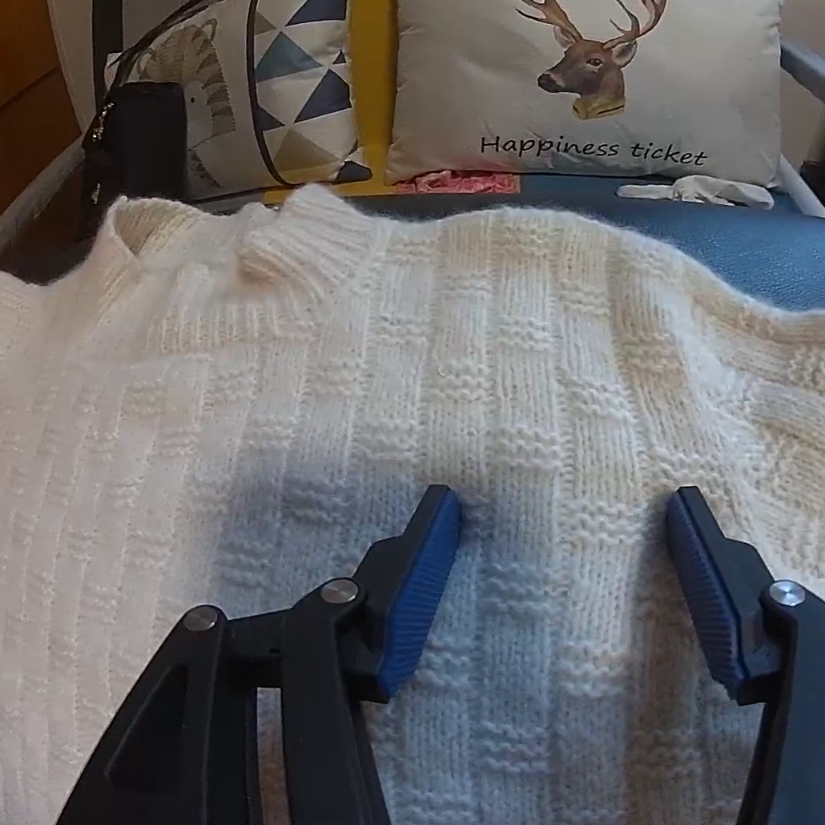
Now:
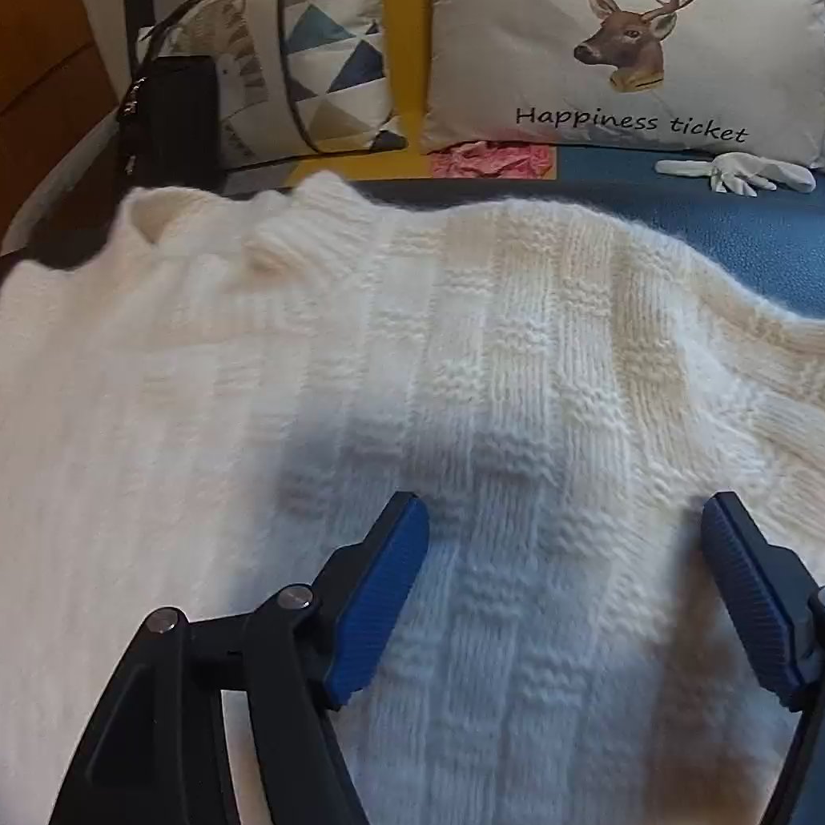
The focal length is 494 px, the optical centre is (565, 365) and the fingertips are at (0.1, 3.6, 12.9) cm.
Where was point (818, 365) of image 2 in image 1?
[806, 352]
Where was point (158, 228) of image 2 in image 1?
[141, 240]
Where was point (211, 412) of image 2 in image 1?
[204, 422]
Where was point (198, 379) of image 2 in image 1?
[189, 388]
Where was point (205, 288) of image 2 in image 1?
[194, 297]
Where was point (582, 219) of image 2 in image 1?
[577, 225]
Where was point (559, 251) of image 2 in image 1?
[556, 255]
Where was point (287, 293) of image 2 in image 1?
[281, 301]
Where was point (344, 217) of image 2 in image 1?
[338, 226]
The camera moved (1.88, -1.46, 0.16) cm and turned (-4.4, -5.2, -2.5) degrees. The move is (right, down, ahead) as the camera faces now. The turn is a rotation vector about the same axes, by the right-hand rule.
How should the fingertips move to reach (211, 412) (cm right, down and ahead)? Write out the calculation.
Match in image 1: (204, 422)
Lens distortion: too large to triangulate
Estimated depth ~ 13.2 cm
Right of the camera ~ -11.8 cm
Down from the camera ~ 1.6 cm
From the fingertips = (right, down, depth) - fingertips = (-11.8, 1.6, 13.2) - (0.1, 3.6, 12.9) = (-11.9, -2.0, 0.3) cm
Would the fingertips close on that exact spot? no
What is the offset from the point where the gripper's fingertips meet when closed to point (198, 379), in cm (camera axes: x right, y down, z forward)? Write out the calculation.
Match in image 1: (189, 388)
Lens distortion: too large to triangulate
Estimated depth ~ 13.8 cm
Right of the camera ~ -12.9 cm
Down from the camera ~ 0.5 cm
From the fingertips = (right, down, depth) - fingertips = (-12.9, 0.5, 13.8) - (0.1, 3.6, 12.9) = (-13.0, -3.1, 0.9) cm
Would the fingertips close on that exact spot? no
